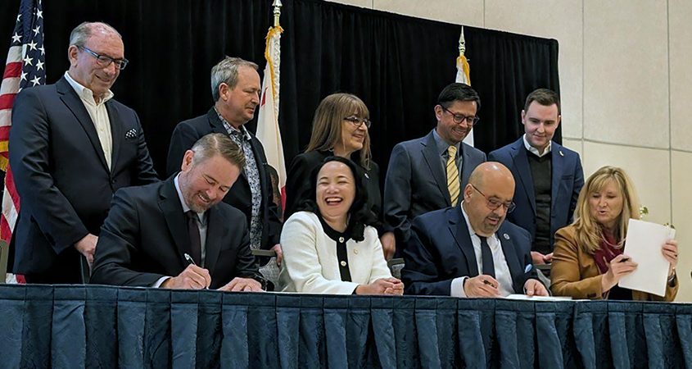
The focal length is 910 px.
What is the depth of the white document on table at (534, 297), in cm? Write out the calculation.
Edge pixels: (504, 297), (572, 300)
Real size ≈ 21.7 cm
Size in the image = √((572 - 504)² + (300 - 297)²) = 68 px
Distance = focal length × real size / size in the image = 910 × 21.7 / 68 = 290.4 cm
